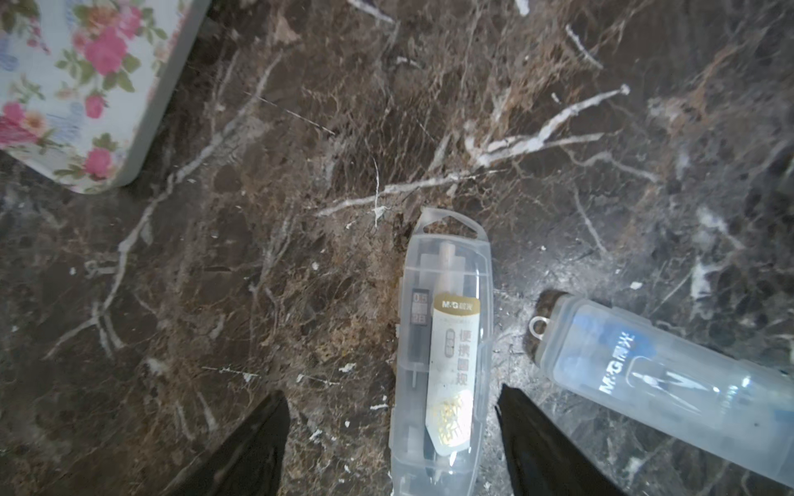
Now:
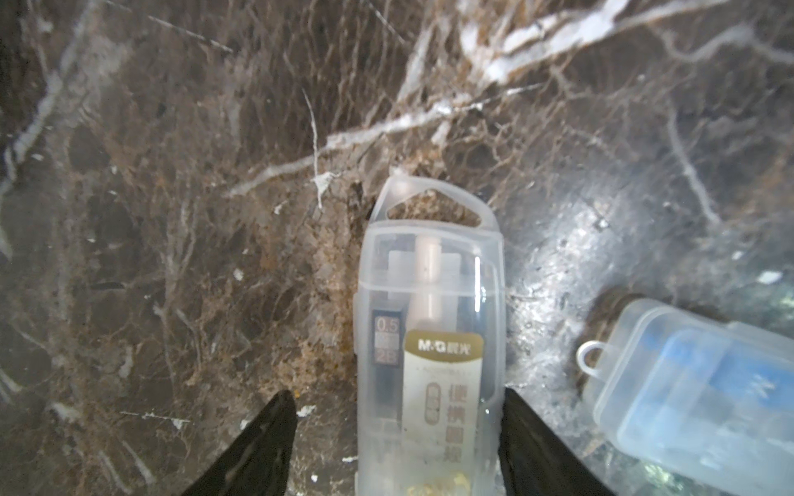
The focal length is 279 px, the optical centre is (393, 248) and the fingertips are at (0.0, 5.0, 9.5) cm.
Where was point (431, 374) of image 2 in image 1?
[449, 323]
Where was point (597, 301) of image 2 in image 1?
[541, 295]
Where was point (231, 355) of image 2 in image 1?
[300, 323]
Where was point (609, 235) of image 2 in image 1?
[546, 255]
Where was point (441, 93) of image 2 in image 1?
[453, 168]
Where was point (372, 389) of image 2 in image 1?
[408, 340]
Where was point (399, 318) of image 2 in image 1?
[427, 293]
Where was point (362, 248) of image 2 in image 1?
[407, 247]
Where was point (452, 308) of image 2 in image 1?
[461, 282]
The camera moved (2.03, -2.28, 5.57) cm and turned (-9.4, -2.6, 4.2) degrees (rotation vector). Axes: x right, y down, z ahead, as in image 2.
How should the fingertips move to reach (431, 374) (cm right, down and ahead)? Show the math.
Match in image 1: (449, 323)
Lens distortion: small
Corrected for the turn = (449, 323) rotated by (9.4, 2.6, -4.2) degrees = (464, 272)
Disparity in y = 272 - 374 = -102 px
Pixels from centre = 272 - 248 = 24 px
Depth = (focal length · move down - pixels from centre · move ahead) / disparity = (279 · (-2.28) - 24 · 5.57) / (-102) = (-636.12 - 133.68) / (-102) = -769.8 / (-102) = 7.5 cm
Right of the camera ≈ 1.0 cm
Down from the camera ≈ 3.2 cm
From the fingertips = (right, down, depth) - fingertips = (1.0, 3.2, 7.5) - (0.0, 5.0, 9.5) = (1.0, -1.8, -2.0) cm
Would closing now pinch that exact spot? no
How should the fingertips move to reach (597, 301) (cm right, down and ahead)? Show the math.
Match in image 1: (541, 295)
Lens distortion: small
Corrected for the turn = (541, 295) rotated by (9.4, 2.6, -4.2) degrees = (557, 238)
Disparity in y = 238 - 301 = -63 px
Pixels from centre = 238 - 248 = -10 px
Depth = (focal length · move down - pixels from centre · move ahead) / disparity = (279 · (-2.28) - (-10) · 5.57) / (-63) = (-636.12 - (-55.7)) / (-63) = -580.42 / (-63) = 9.2 cm
Right of the camera ≈ 6.7 cm
Down from the camera ≈ 1.6 cm
From the fingertips = (right, down, depth) - fingertips = (6.7, 1.6, 9.2) - (0.0, 5.0, 9.5) = (6.7, -3.4, -0.3) cm
Would closing now pinch that exact spot? no
